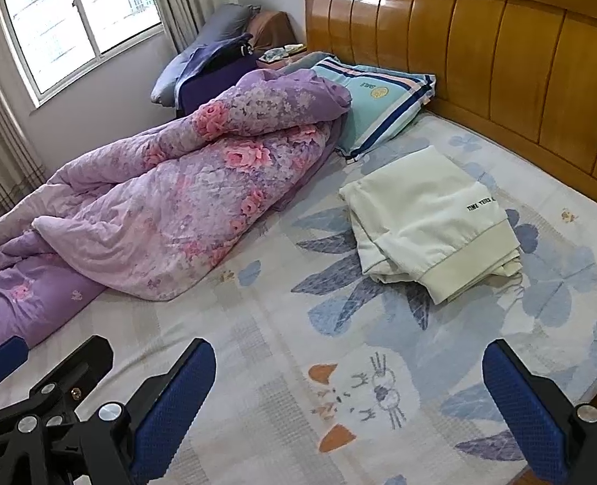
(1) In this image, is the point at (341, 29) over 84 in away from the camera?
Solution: no
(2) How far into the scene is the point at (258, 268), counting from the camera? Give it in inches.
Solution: 38.9 in
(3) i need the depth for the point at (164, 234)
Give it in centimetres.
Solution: 102.2 cm
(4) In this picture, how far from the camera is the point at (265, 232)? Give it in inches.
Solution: 42.3 in
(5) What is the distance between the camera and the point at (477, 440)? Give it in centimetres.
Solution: 53.4 cm
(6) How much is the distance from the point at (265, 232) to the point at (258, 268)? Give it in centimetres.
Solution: 13.8 cm
